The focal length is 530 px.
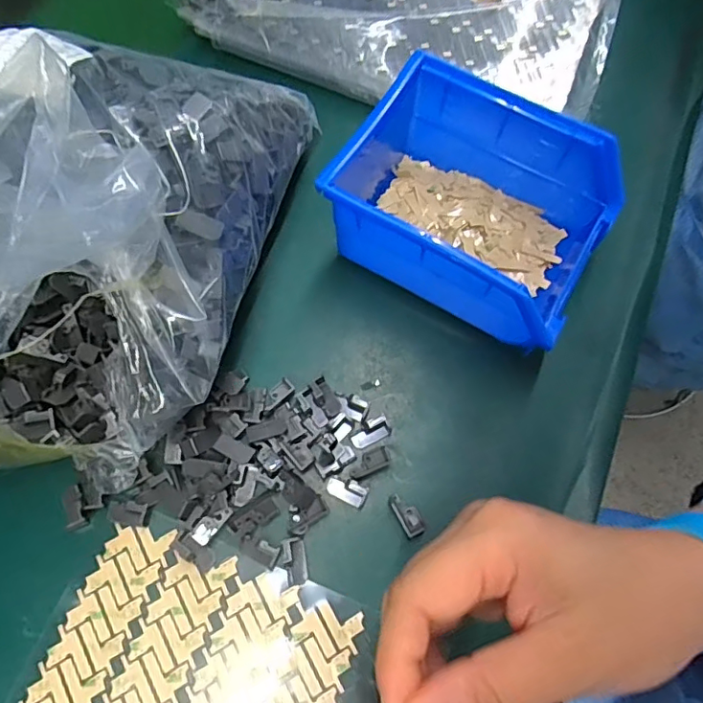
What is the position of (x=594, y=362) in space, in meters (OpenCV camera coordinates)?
(0.138, 0.006, 0.304)

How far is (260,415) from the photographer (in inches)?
11.12

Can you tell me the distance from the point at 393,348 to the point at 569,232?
0.130 metres

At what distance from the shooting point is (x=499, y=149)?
31.0 cm

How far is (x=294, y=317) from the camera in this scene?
31.6 centimetres

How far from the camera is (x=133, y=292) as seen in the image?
231 millimetres

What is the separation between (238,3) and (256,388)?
27.0 centimetres

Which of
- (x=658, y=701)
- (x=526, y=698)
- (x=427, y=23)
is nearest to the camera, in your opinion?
(x=526, y=698)

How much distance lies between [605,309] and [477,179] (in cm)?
11.1

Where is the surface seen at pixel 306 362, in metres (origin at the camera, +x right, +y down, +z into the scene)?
(-0.026, 0.006, 0.304)

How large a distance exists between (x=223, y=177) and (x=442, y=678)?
0.749ft

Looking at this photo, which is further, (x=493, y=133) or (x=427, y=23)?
(x=427, y=23)

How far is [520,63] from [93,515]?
1.261 ft

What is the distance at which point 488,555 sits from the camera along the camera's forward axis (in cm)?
16.5

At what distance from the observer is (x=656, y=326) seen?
0.630m

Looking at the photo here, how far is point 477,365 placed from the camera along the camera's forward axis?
0.303 meters

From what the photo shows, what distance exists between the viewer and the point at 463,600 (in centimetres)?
16.3

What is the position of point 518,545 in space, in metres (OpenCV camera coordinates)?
(0.052, 0.060, 0.165)

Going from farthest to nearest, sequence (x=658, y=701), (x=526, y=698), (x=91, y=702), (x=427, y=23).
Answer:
1. (x=427, y=23)
2. (x=658, y=701)
3. (x=91, y=702)
4. (x=526, y=698)

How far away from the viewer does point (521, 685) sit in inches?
6.18

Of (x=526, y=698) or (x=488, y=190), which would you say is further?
(x=488, y=190)

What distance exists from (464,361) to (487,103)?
0.140 m
